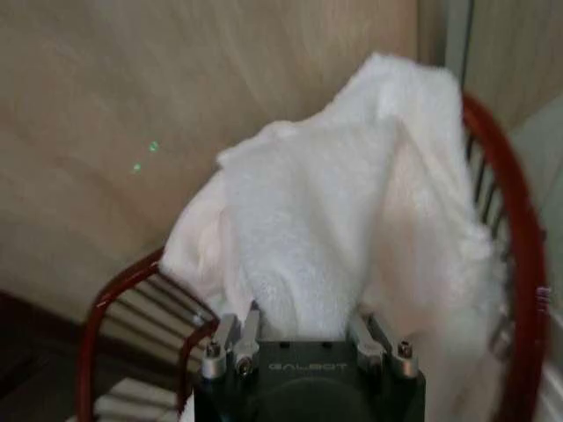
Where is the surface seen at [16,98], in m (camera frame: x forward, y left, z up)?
(0.203, 0.192, 0.062)

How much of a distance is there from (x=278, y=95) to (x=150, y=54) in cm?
11.0

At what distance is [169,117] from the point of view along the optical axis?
24.7cm

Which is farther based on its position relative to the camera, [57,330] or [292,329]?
[57,330]

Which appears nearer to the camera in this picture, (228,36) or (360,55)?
(228,36)

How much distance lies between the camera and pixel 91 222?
0.279 meters

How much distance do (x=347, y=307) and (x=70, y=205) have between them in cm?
25.8

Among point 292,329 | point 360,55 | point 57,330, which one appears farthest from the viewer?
point 57,330

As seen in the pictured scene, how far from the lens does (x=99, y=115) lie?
22.7cm

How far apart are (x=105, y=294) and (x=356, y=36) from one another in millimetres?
311

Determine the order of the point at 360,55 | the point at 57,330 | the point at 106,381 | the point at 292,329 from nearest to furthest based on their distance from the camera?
the point at 292,329, the point at 360,55, the point at 57,330, the point at 106,381

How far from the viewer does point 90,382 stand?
0.281 metres

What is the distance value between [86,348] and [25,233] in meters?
0.101

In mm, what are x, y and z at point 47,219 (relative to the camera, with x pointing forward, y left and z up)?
(262, 219, -4)

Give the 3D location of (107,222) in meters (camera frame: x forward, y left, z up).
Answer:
(0.285, 0.178, -0.007)

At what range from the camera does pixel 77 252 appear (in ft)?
0.959

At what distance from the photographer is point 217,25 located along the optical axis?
220 mm

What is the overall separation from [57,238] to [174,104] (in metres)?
0.159

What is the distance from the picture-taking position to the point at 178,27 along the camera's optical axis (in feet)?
0.696

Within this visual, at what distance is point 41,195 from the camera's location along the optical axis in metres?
0.248

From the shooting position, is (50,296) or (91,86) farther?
(50,296)

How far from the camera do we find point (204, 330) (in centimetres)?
41.7
